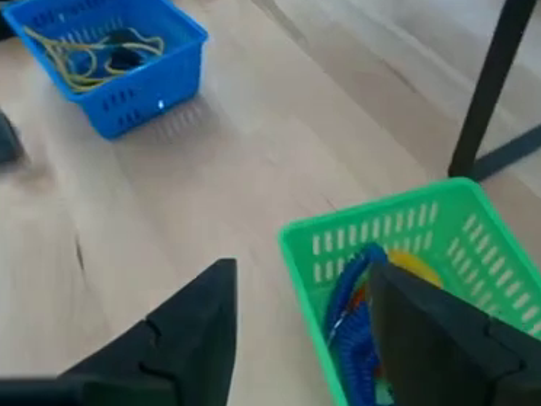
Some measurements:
What's the distance to the green basket near (485,252) from the camera position (m)? A rough figure will do. Answer: 0.26 m
From where the camera stands, is the point at (71,354) or the blue basket near (109,42) closer? Answer: The point at (71,354)
What's the distance from my viewpoint to the point at (159,157) (m)? A rough figure will do. Answer: 0.36 m
The point at (397,173) or the point at (192,95): which one is nearer the camera? Answer: The point at (397,173)
Report the depth value at the point at (258,31). [m] A rough figure will do. Answer: 0.45 m
Say the depth of the point at (413,6). [m] A rough figure will do. Answer: 0.46 m
Estimate the distance from the camera to the point at (103,299). [m] A rough figure will do. Answer: 0.29 m
So how far is the blue basket near (109,42) from the green basket near (485,252) (m)? A rough figure will do. Answer: 0.36 m
